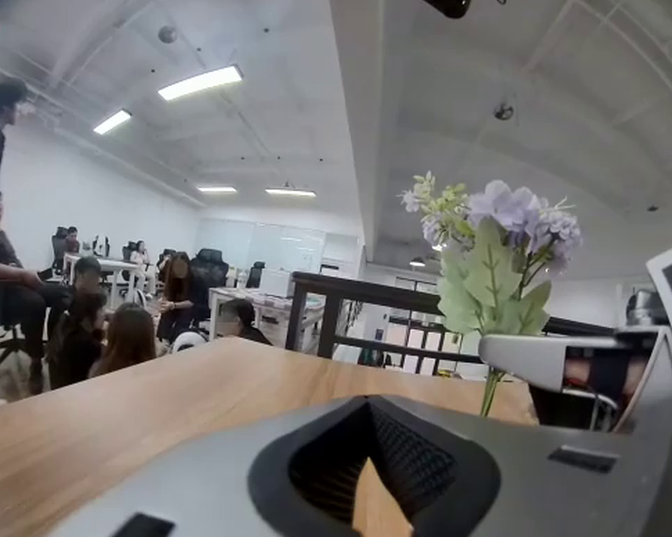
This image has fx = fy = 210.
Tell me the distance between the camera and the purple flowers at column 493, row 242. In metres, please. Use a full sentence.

The purple flowers at column 493, row 242 sit 0.15m from the camera.

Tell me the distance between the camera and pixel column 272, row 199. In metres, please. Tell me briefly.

Pixel column 272, row 199 sits 5.46m from the camera.

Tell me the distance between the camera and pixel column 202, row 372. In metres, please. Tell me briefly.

Pixel column 202, row 372 sits 0.36m from the camera.

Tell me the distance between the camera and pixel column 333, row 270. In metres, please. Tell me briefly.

Pixel column 333, row 270 sits 5.15m from the camera.

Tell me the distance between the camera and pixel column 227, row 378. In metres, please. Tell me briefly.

Pixel column 227, row 378 sits 0.37m from the camera.

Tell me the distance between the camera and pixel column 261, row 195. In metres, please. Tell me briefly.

Pixel column 261, row 195 sits 5.50m from the camera.

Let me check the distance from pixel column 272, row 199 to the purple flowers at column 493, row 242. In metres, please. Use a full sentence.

Measured in 3D, the distance from pixel column 272, row 199 to the purple flowers at column 493, row 242 is 5.89m.

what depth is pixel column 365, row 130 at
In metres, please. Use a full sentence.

The distance between the lens and pixel column 365, row 130 is 1.44m.

